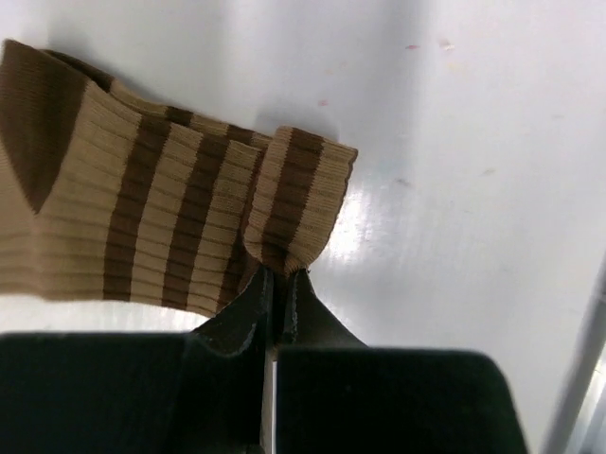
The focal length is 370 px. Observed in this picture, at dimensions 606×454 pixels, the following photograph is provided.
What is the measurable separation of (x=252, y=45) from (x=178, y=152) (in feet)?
0.166

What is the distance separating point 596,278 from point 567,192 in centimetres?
5.0

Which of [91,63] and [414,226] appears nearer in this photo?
[91,63]

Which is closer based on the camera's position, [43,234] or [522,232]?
[43,234]

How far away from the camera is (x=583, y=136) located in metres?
0.167

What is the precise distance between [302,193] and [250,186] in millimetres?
23

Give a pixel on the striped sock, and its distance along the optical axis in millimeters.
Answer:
[162, 218], 145 millimeters

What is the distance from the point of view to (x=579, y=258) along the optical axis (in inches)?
7.14

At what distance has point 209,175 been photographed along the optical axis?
5.70 inches

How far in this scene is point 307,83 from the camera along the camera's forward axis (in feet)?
0.488

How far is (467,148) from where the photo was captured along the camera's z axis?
16.2cm

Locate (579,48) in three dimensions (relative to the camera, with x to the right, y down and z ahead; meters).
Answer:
(0.119, -0.077, 0.157)

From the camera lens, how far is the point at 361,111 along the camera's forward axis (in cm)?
15.4

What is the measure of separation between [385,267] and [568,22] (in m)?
0.129

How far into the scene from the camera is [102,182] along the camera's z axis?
139mm

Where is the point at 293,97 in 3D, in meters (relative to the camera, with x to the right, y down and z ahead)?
(-0.003, -0.053, 0.149)

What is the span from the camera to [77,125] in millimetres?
133

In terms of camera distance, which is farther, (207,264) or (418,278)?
(418,278)
